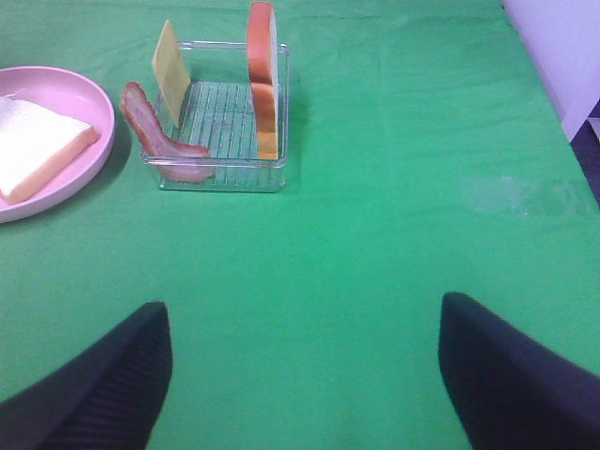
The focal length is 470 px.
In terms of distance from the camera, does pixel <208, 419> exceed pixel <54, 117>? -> no
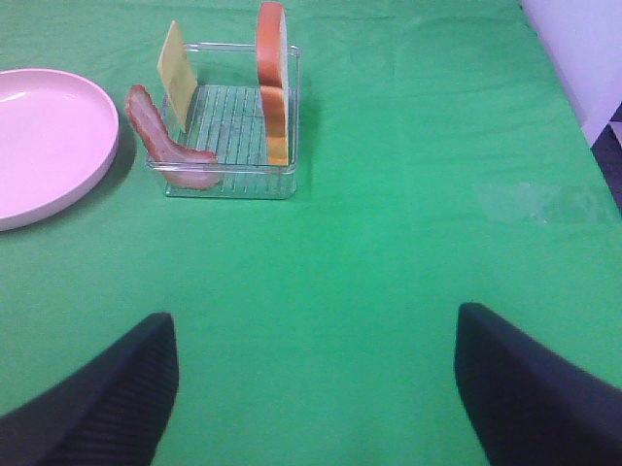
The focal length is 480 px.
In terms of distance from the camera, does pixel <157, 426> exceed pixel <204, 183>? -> no
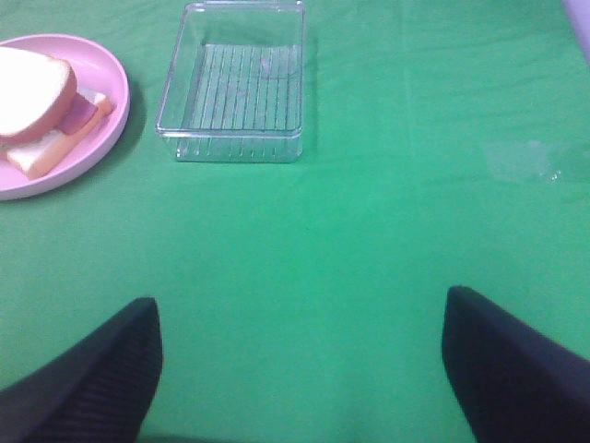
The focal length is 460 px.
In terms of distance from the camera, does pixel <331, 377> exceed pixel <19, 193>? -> no
